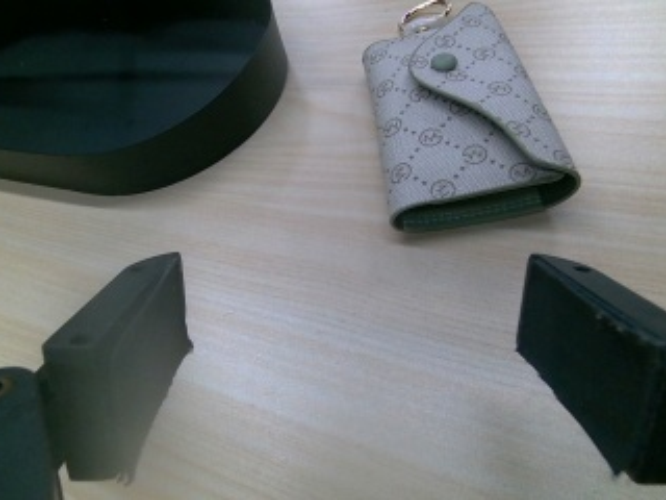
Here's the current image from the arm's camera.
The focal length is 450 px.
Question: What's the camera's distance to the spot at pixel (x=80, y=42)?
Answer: 319 mm.

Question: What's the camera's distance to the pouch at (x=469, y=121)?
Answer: 173 mm.

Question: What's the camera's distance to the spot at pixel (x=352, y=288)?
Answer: 169 mm.

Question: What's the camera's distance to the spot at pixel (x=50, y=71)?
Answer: 304 mm.

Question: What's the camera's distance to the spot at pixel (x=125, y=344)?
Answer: 69 mm.

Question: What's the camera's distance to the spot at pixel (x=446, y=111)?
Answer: 178 mm.

